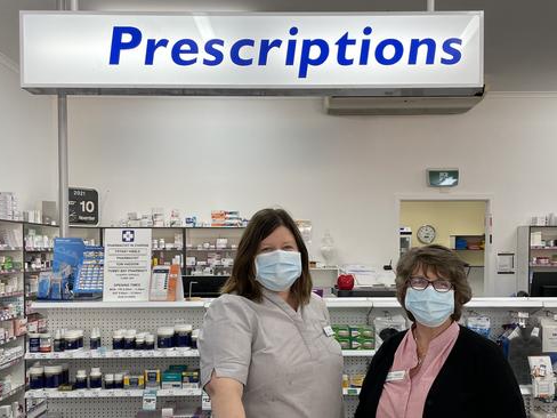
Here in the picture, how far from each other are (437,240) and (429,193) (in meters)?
3.50

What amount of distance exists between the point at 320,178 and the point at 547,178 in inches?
142

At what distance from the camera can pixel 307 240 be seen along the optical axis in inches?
300

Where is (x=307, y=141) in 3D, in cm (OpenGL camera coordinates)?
(46, 107, -796)

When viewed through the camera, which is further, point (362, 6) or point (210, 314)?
point (362, 6)

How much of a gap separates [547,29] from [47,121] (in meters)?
6.96

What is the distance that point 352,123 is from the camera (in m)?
7.99

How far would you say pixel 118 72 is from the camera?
8.69 ft

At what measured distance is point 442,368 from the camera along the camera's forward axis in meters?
1.62

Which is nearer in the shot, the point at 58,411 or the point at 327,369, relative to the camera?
the point at 327,369

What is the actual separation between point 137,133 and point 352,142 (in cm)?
335

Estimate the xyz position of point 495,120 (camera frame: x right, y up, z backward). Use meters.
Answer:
(3.46, 1.41, -7.99)

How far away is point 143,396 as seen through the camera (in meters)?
2.88

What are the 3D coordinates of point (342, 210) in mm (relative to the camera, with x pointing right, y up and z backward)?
(1014, -27, -7936)

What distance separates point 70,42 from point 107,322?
162cm

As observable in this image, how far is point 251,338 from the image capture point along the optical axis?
152cm

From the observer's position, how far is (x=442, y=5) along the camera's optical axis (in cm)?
503

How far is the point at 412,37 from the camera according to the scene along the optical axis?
8.54 ft

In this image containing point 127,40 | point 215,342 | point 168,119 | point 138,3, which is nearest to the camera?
point 215,342

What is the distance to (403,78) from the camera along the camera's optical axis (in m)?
2.63

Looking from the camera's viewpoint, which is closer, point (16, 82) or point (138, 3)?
point (138, 3)

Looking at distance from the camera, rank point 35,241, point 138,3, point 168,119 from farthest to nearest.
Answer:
point 168,119, point 35,241, point 138,3

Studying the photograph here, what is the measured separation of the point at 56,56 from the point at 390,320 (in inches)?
92.5
